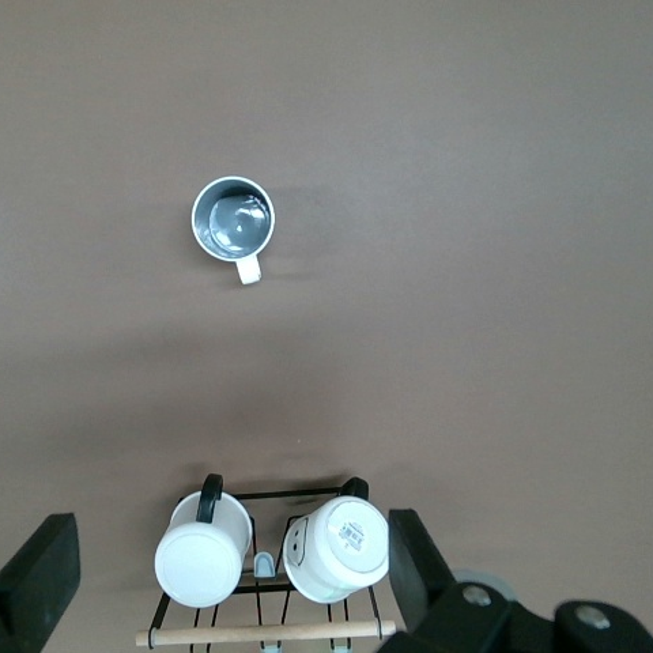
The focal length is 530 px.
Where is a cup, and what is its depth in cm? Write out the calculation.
Location: (203, 547)
Edges: (181, 603), (228, 495)
Size in pixels = sqrt((228 - 181)^2 + (603 - 495)^2) = 118 px
Physical size ≈ 12.0 cm
Distance = focal length * physical size / size in pixels = 530 * 12.0 / 118 = 53.9 cm
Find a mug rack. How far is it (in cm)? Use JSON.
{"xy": [267, 572], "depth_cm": 53.2}
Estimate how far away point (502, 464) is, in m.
0.641
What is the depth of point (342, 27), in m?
0.575
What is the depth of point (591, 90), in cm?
57.3
